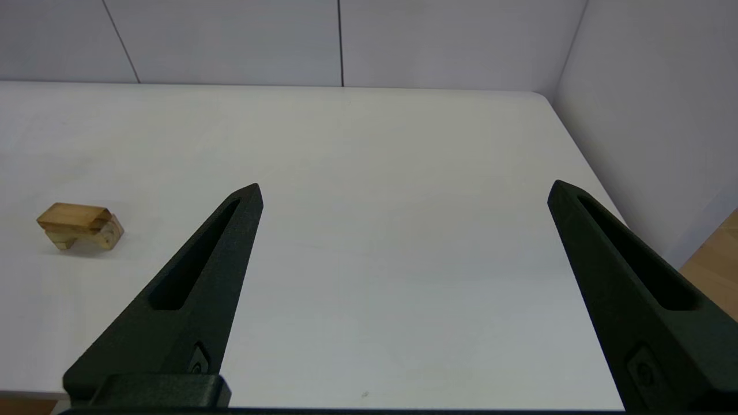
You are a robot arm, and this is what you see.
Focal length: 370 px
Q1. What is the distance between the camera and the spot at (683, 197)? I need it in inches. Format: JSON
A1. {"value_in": 17.3}

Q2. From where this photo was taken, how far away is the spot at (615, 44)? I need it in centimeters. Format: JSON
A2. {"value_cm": 57.2}

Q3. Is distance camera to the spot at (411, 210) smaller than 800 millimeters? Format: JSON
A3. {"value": true}

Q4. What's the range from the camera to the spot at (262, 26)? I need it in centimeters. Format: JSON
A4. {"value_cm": 68.8}

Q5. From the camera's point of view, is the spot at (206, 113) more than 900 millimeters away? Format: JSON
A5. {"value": false}

